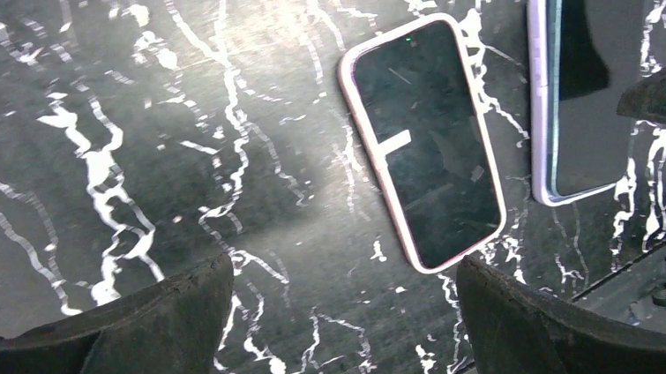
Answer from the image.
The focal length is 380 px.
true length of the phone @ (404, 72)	15.2 cm
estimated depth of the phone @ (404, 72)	21.5 cm
